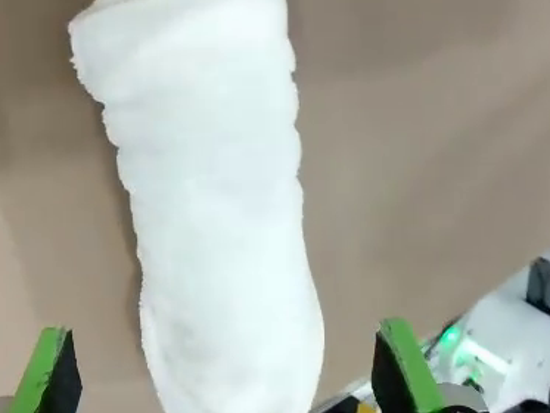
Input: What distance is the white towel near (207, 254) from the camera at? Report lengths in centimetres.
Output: 20.6 cm
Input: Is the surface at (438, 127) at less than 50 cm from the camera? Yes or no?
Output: yes
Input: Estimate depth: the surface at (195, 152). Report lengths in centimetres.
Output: 19.3 cm
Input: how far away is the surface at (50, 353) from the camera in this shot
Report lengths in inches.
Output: 4.7 in
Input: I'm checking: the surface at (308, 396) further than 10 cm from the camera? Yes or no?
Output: yes
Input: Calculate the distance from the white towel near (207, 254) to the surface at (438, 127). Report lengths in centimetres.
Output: 23.1 cm
